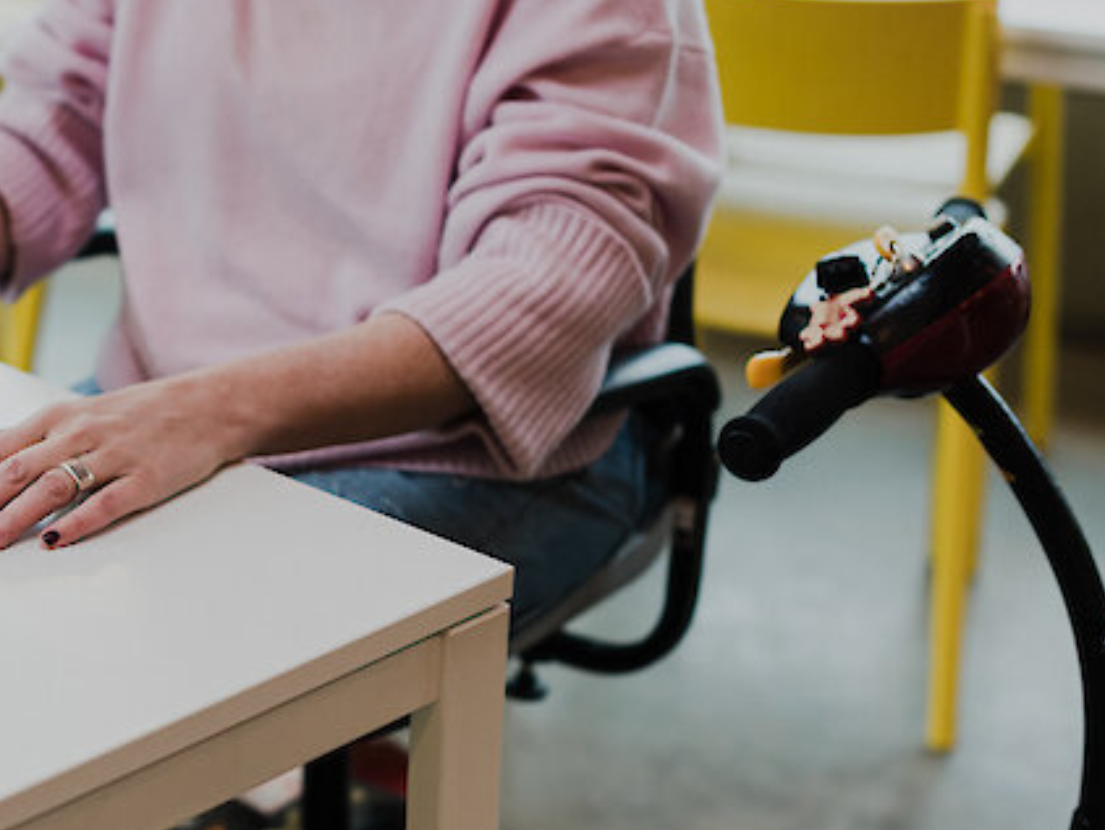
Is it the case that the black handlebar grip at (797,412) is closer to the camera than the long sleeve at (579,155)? Yes.
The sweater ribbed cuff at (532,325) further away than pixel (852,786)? No.
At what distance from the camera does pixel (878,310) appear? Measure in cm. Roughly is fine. ~179 centimetres.
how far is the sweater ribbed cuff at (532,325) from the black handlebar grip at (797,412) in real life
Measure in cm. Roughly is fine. ~40 centimetres.
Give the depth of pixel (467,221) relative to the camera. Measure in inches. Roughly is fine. ~87 inches.
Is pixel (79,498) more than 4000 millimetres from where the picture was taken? No.
